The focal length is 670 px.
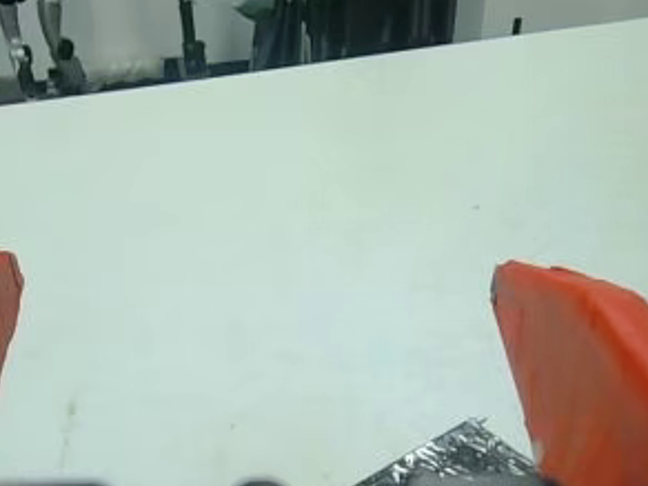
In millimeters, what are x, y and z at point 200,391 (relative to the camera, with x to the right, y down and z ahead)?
(-43, 52, 227)

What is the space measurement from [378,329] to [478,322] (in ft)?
0.139

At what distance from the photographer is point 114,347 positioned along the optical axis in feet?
0.807

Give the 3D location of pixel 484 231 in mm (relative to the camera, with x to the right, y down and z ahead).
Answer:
(81, -5, 352)

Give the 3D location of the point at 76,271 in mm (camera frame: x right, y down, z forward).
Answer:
(-112, 13, 294)

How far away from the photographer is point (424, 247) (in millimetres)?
336

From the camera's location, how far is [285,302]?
28.3cm

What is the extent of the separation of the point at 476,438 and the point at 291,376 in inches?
3.08

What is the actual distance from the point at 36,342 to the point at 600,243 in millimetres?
266

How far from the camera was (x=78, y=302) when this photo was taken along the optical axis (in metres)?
0.272

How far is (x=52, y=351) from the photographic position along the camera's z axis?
24.0cm

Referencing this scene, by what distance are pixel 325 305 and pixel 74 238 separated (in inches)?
5.21

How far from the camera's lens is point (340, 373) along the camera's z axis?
0.242 m

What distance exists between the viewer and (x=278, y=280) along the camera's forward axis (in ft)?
0.981

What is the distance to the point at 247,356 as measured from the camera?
24.8 centimetres

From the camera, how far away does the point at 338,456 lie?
8.08 inches
